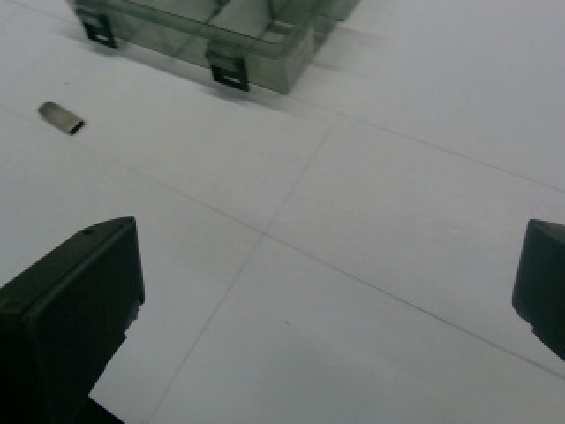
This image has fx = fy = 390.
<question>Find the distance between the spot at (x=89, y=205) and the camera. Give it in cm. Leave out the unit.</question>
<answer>23.1</answer>
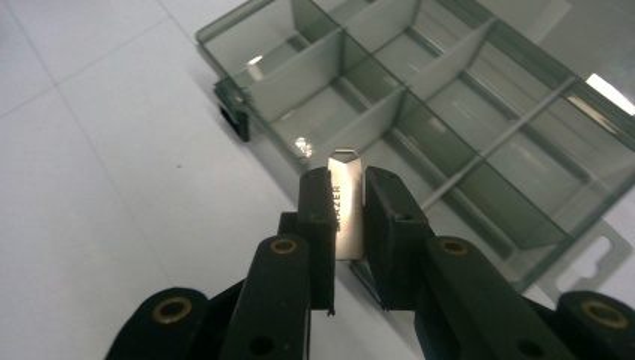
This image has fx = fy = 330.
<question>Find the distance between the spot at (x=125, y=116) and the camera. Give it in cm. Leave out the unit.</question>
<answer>20.9</answer>
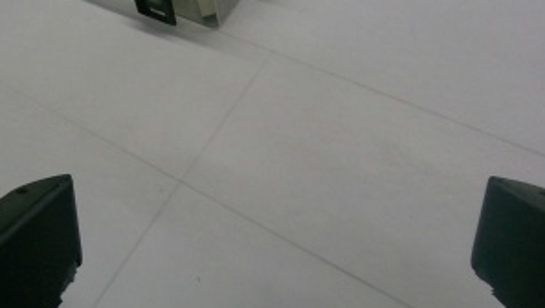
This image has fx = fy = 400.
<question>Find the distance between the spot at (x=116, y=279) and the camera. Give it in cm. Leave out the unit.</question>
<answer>17.5</answer>
